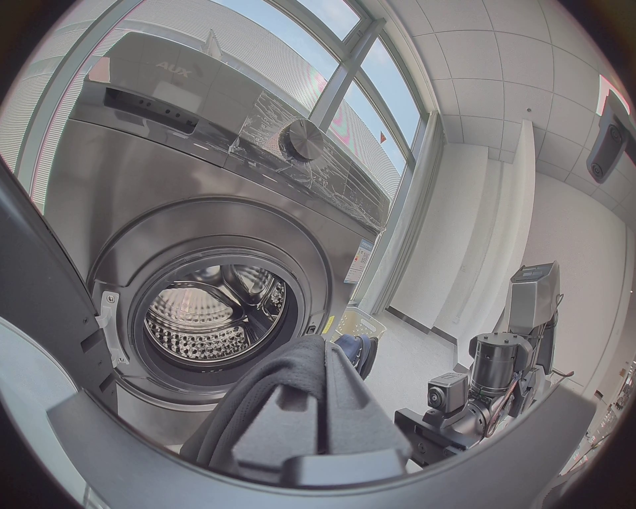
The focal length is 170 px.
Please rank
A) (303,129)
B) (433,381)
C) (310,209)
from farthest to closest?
(310,209) → (303,129) → (433,381)

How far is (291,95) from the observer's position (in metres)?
0.840

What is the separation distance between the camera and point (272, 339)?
39.4cm

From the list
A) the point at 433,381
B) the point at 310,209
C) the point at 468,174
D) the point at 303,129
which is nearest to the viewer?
the point at 433,381

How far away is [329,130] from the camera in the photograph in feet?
3.352

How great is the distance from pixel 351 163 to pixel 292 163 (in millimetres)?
133

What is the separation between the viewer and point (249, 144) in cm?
16.9

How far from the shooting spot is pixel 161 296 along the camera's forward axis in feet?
1.264

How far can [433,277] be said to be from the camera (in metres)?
2.037

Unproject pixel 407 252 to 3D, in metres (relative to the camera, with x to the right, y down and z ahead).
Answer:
(1.173, -0.019, 2.086)

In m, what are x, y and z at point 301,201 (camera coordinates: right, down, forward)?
(-0.025, -0.077, 0.248)

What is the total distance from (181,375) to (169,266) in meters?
0.248

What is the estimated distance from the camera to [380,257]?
199.9 centimetres

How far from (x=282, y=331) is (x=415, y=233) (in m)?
2.202

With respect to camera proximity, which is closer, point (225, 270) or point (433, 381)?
point (433, 381)

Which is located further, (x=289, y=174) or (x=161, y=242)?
(x=289, y=174)

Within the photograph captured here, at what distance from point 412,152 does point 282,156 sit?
2.393 meters

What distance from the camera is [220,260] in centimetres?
20.7

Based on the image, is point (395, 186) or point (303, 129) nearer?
point (303, 129)

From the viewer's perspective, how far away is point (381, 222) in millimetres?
393

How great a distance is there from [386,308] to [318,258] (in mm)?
2399

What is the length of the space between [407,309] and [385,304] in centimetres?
36.0

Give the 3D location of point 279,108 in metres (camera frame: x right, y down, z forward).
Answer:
(-0.050, -0.189, 0.180)
